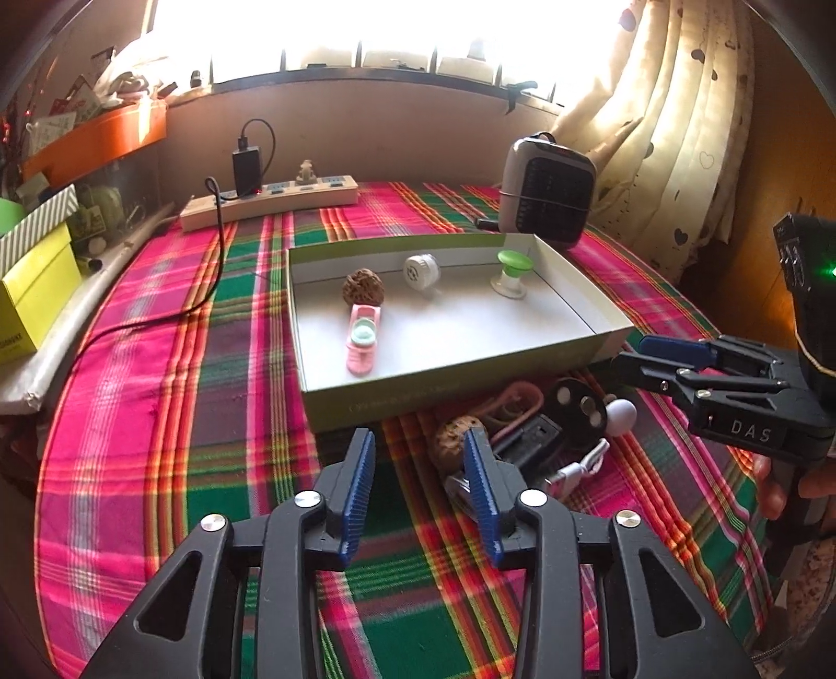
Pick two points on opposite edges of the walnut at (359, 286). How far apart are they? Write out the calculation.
Actual size ≈ 2.9 cm
Edge pixels: (343, 286), (383, 287)
Size in the image = √((383 − 343)² + (287 − 286)²) = 40 px
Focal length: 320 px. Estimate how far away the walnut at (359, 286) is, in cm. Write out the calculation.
Depth = focal length × actual size / size in the image = 320 × 2.9 / 40 = 23.2 cm
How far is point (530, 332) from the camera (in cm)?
24.1
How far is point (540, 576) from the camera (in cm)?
5.0
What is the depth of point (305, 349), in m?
0.200
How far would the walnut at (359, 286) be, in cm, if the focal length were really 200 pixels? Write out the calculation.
Depth = focal length × actual size / size in the image = 200 × 2.9 / 40 = 14.5 cm
